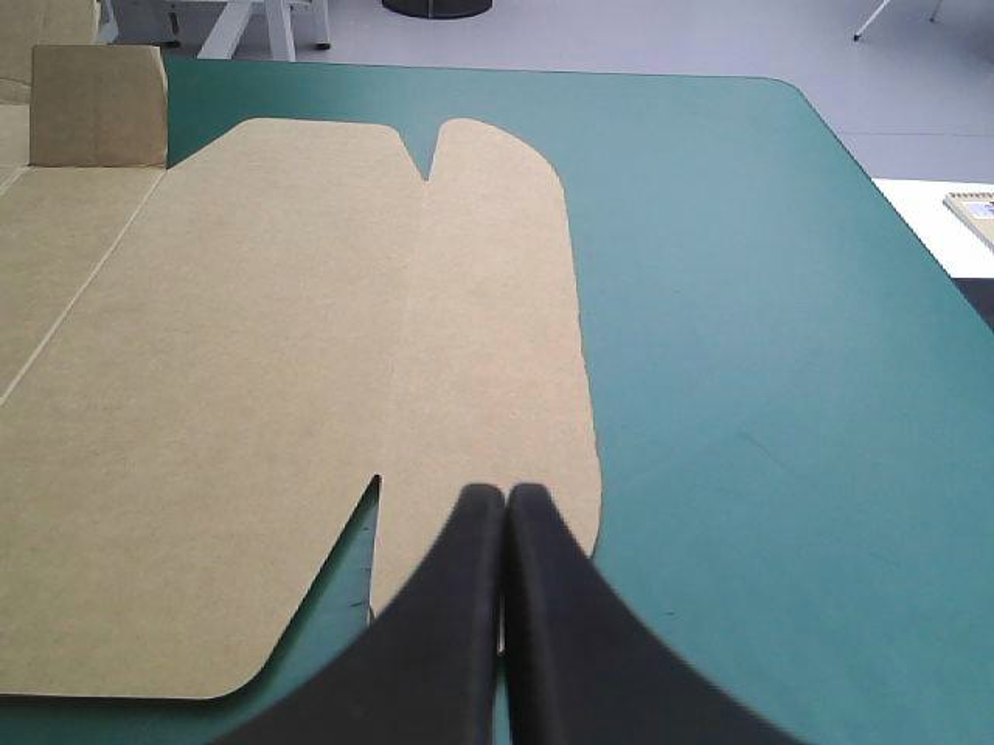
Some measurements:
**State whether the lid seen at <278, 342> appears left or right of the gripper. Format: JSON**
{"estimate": "left"}

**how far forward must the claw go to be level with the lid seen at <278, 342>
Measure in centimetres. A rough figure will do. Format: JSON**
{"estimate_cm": 28}

